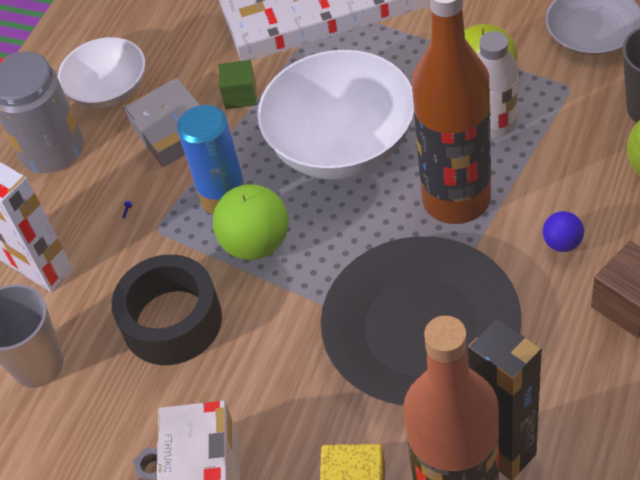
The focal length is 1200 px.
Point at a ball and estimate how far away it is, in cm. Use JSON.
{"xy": [563, 231], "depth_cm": 123.3}
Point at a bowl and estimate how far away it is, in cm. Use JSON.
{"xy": [102, 72], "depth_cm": 150.2}
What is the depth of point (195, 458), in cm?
108.9
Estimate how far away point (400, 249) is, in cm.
127.1
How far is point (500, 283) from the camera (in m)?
1.230
